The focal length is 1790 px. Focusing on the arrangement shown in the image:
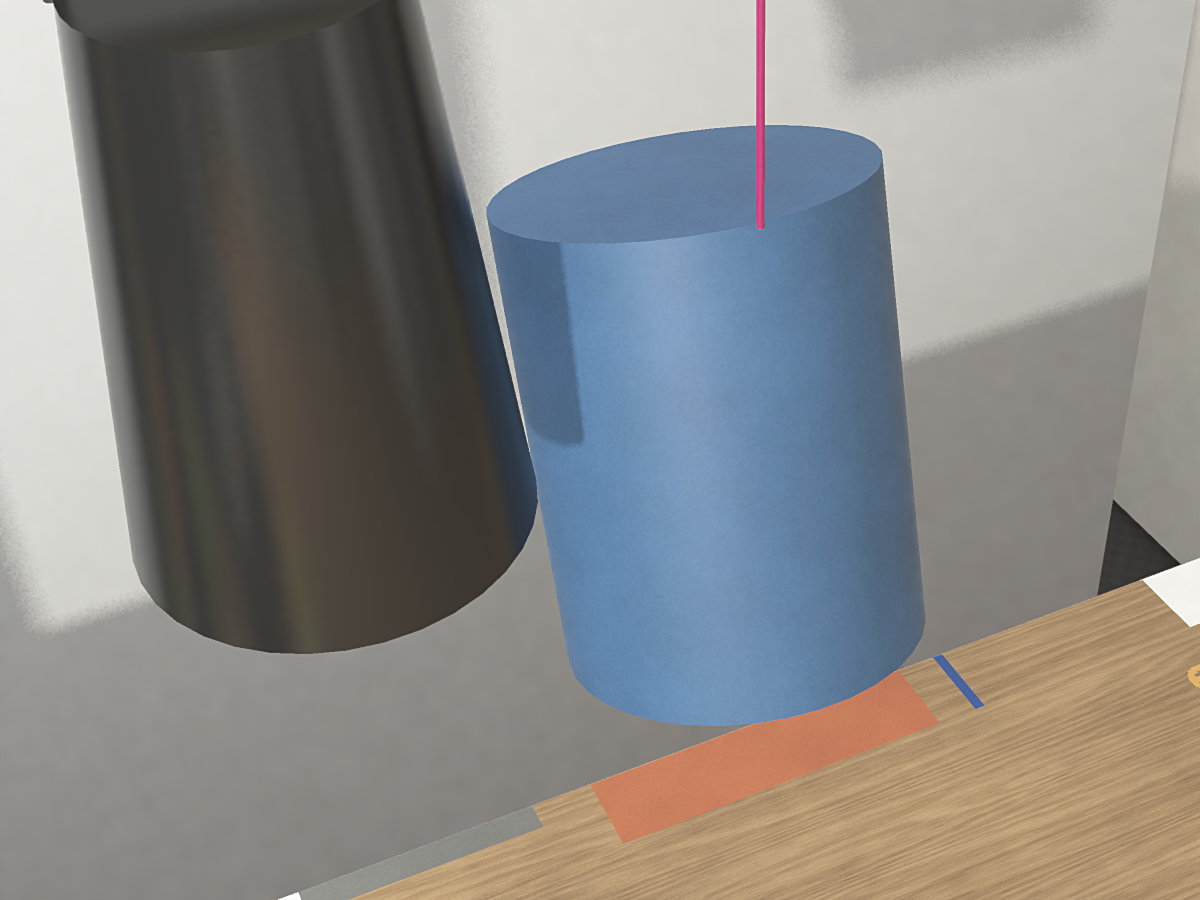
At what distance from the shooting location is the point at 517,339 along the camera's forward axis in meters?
0.356

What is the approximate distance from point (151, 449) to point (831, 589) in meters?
0.140

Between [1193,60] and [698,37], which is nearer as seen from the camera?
[698,37]

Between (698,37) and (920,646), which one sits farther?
(920,646)

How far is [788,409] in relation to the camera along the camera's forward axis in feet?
1.108

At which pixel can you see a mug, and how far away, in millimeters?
[716,419], 336 millimeters

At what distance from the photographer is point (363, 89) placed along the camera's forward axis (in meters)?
0.250

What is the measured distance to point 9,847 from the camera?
971 mm

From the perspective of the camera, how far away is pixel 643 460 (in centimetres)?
34.2

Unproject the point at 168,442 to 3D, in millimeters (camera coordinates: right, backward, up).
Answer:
(-67, -278, 1)

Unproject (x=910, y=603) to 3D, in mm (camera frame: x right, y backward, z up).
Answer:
(65, -375, -32)

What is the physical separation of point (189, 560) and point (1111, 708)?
39.4cm

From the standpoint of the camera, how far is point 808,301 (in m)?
0.332

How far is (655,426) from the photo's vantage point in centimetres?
33.8

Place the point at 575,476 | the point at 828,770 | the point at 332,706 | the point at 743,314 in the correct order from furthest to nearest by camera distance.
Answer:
the point at 332,706 > the point at 828,770 > the point at 575,476 > the point at 743,314

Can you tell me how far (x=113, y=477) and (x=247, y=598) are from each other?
0.599 metres

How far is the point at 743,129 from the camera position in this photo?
388mm

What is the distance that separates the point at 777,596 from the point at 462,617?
2.203 feet
